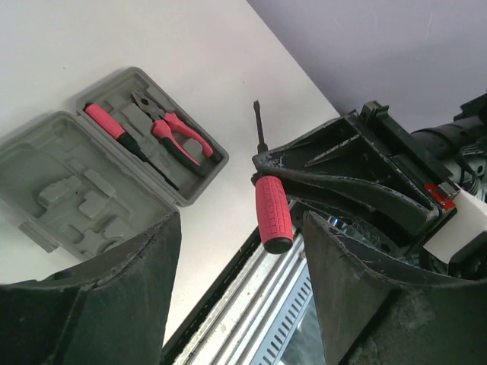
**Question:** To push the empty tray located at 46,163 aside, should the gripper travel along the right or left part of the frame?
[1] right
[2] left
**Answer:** 2

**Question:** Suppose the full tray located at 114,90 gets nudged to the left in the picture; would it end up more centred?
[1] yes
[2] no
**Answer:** 2

